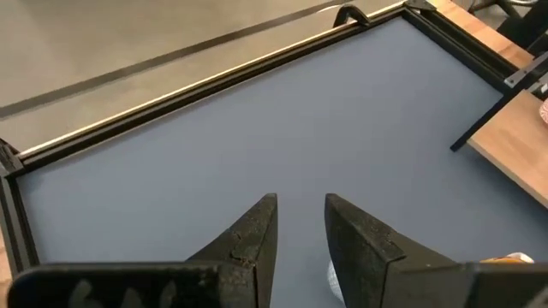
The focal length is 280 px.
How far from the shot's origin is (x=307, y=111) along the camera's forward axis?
0.516m

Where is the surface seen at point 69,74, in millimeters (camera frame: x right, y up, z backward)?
(-1291, 513, -1713)

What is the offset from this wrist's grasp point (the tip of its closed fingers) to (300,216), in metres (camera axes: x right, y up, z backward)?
(0.025, -0.069, -0.305)

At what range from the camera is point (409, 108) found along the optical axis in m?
0.542

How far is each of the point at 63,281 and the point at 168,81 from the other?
1.896m

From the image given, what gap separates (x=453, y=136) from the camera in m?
0.514

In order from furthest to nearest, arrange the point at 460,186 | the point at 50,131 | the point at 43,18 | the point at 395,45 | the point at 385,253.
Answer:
the point at 43,18 → the point at 50,131 → the point at 395,45 → the point at 460,186 → the point at 385,253

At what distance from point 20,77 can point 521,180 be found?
2359 mm

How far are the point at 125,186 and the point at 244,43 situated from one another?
179.6 centimetres

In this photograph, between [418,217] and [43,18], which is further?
[43,18]

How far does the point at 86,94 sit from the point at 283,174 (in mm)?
1711

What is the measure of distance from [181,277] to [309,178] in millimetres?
417

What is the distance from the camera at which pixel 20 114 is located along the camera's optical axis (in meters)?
1.540

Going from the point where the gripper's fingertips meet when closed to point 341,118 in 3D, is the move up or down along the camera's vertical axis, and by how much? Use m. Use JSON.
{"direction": "up", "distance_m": 0.090}

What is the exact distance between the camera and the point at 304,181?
1.456 feet

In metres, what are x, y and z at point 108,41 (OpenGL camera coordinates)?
(-1.157, 0.794, -1.888)

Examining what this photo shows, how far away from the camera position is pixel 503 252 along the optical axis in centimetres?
40.9

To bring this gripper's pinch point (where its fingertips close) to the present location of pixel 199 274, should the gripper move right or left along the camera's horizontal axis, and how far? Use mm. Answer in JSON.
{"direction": "left", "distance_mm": 20}

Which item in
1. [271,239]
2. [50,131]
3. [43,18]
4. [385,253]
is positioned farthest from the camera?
[43,18]

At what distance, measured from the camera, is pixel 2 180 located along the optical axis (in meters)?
0.382

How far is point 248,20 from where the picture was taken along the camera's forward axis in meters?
2.126

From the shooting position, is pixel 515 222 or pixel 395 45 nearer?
pixel 515 222

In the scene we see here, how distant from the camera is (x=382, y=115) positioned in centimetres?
52.6

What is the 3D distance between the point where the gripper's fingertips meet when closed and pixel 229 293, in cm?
7.0

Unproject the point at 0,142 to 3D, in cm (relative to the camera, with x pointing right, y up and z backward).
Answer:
(-40.6, 2.1, -40.4)

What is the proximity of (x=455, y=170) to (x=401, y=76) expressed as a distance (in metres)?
0.227
